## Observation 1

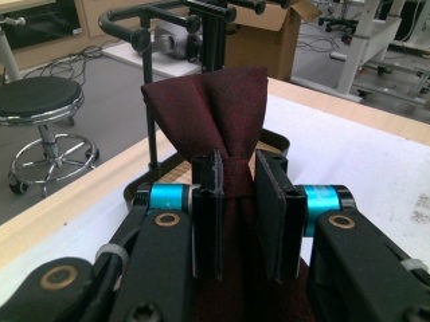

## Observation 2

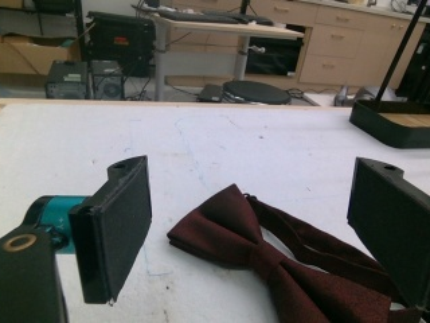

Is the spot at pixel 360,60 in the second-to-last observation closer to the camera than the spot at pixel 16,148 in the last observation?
No.
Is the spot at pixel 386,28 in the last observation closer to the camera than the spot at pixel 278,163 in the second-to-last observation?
No.
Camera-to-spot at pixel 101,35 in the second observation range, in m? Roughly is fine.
2.2 m.
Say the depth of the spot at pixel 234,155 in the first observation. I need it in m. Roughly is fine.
0.1 m.
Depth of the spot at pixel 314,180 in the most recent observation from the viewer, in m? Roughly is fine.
0.3 m.
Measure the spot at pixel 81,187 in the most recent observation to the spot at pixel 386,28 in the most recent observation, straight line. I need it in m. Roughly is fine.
3.5 m.
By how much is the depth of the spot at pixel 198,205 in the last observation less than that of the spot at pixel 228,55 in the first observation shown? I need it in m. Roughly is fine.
1.8 m.
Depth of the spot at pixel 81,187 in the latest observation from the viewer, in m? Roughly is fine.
0.2 m.
